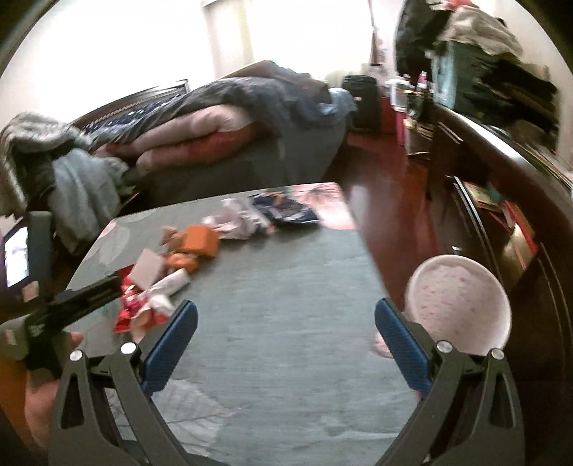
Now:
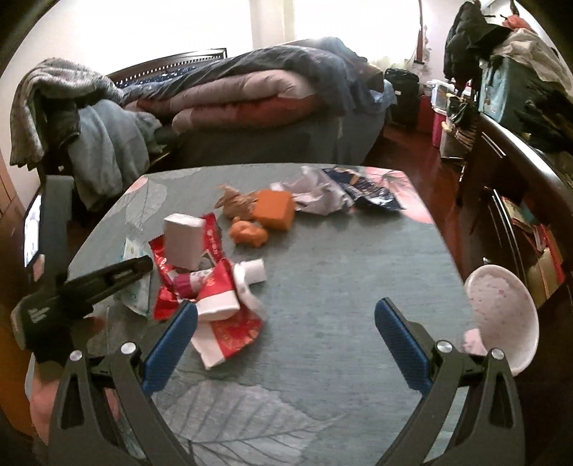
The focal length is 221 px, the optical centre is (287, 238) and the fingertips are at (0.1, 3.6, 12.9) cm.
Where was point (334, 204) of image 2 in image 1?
[249, 228]
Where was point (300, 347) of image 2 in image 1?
[214, 349]
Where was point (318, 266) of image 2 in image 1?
[234, 283]
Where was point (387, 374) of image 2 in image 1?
[285, 372]
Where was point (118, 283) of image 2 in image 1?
[93, 304]
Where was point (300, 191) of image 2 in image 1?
[224, 221]
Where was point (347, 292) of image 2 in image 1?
[256, 303]
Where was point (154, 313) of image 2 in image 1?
[115, 328]
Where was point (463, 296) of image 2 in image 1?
[380, 295]
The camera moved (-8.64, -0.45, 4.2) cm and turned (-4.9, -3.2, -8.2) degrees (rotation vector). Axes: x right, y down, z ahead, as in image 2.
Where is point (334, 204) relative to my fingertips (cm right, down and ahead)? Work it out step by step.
Match in image 1: (249, 228)
Lens distortion: small
With the camera's turn undone = (249, 228) rotated by (4.9, 3.2, 8.2) degrees = (264, 205)
Parallax in x = 264 - 334 = -70 px
Pixels from centre = 264 - 287 = -23 px
Depth = (focal length × move right - pixels from centre × move ahead) / parallax = (221 × (-8.64) - (-23) × 4.2) / (-70) = (-1909.44 - (-96.6)) / (-70) = -1812.84 / (-70) = 25.9 cm
Right of the camera ≈ 5.7 cm
Down from the camera ≈ -4.1 cm
Offset = (right, down, depth) - fingertips = (5.7, -4.1, 25.9) - (0.1, 3.6, 12.9) = (5.6, -7.7, 13.0) cm
Would closing now pinch that exact spot? no
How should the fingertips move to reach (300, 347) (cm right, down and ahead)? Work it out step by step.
Match in image 1: (214, 349)
Lens distortion: too large to triangulate
Depth by eye ≈ 16.4 cm
Right of the camera ≈ 1.1 cm
Down from the camera ≈ 8.8 cm
Offset = (right, down, depth) - fingertips = (1.1, 8.8, 16.4) - (0.1, 3.6, 12.9) = (1.0, 5.2, 3.5) cm
Would closing now pinch that exact spot? no
